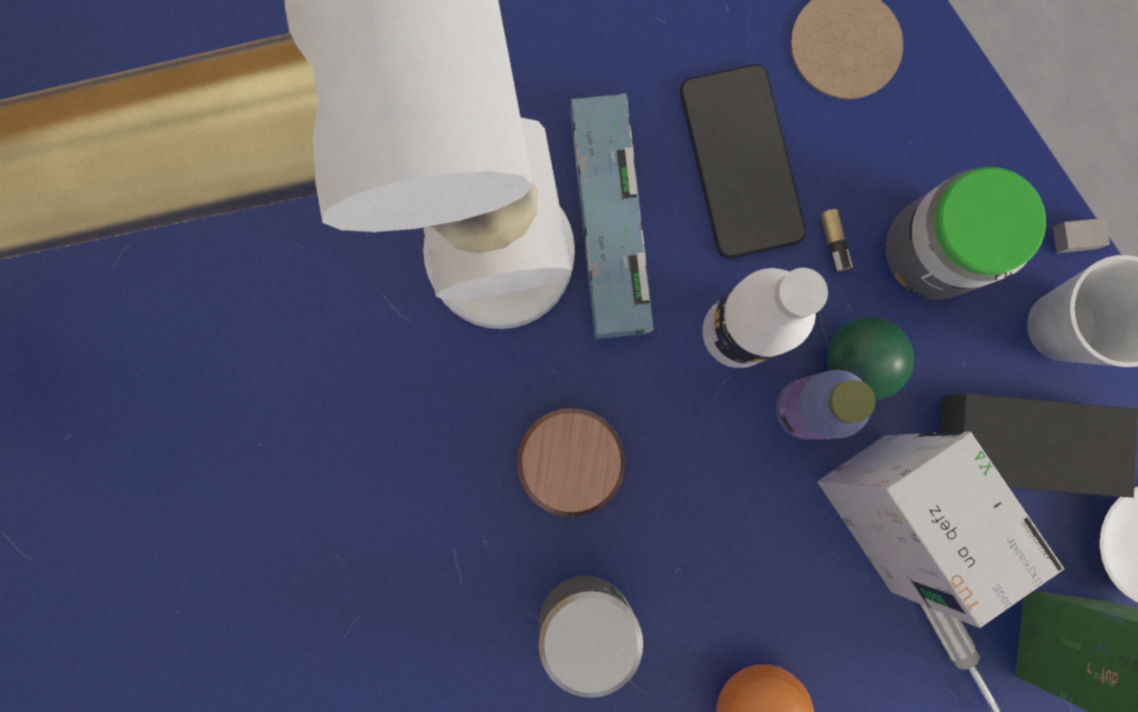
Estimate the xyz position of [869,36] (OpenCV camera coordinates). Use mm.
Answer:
(253, -268, 945)

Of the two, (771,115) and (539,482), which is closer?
(539,482)

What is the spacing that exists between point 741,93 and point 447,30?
0.526 m

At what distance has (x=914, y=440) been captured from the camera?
82.5 centimetres

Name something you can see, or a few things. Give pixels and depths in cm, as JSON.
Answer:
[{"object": "block", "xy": [1081, 235], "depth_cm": 91.7}, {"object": "bottle", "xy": [764, 316], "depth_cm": 74.9}]

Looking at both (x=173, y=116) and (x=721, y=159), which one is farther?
(x=721, y=159)

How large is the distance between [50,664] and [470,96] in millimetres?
673

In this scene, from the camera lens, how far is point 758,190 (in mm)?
927

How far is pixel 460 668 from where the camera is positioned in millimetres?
897

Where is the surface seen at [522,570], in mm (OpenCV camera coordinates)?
(-38, 173, 905)

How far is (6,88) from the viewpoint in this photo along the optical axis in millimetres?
928

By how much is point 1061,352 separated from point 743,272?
25.6 cm

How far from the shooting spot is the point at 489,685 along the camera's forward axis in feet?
2.941

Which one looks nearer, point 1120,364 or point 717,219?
point 1120,364

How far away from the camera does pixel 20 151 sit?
18.99 inches

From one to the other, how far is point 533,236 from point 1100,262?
433 millimetres

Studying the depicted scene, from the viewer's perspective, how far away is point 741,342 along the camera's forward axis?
2.603ft

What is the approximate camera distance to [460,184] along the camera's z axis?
1.518 ft
